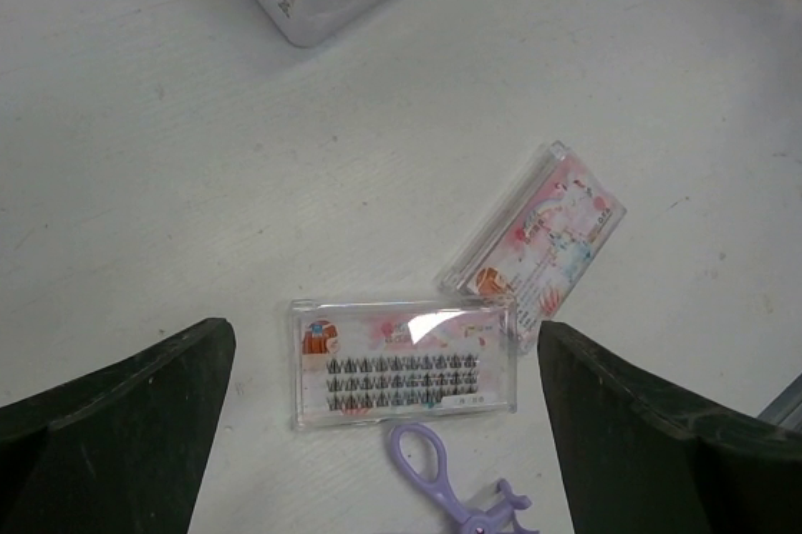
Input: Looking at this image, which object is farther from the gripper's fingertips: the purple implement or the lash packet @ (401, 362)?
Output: purple implement
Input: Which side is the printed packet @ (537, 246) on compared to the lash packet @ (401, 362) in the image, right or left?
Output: right
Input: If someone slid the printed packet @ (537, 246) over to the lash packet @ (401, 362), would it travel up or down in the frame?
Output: down
